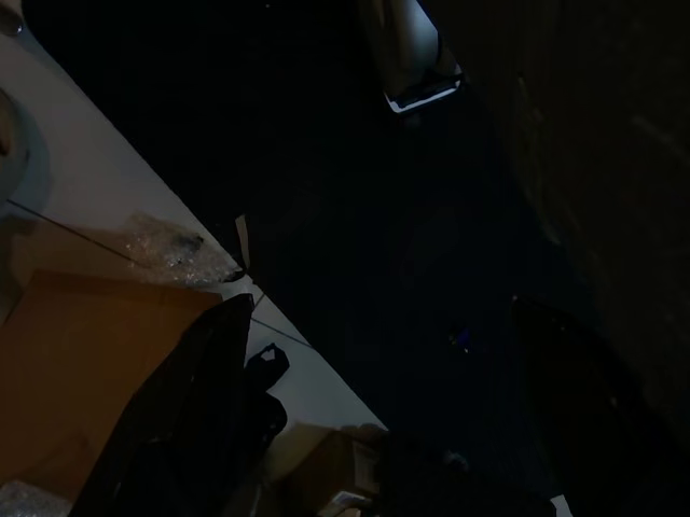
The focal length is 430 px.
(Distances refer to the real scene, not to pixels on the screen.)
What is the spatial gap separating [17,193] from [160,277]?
23.8 cm

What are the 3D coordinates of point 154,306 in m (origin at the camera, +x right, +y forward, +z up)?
(-0.273, 0.609, -0.069)

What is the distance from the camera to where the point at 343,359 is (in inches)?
34.18

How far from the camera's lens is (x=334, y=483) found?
34.47 inches

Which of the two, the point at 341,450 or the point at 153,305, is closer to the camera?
the point at 153,305

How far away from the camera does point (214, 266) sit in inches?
28.05

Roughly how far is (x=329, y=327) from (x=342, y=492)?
343 millimetres

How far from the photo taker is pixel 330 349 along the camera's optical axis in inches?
33.54

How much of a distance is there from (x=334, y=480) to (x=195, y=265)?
1.744 ft

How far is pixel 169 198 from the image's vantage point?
671 millimetres

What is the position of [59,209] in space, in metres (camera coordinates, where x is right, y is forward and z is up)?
(-0.443, 0.656, 0.075)

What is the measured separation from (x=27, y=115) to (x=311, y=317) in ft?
1.757

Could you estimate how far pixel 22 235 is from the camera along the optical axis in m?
0.667

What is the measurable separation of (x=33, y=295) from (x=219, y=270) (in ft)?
0.846

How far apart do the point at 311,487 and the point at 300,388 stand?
23.3 centimetres

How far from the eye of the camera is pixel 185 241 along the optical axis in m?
0.694

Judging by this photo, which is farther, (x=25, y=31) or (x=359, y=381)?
(x=359, y=381)

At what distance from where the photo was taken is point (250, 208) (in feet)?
2.304

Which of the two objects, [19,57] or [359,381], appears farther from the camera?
[359,381]

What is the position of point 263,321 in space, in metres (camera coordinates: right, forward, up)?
(-0.148, 0.779, -0.115)

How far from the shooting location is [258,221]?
713 millimetres
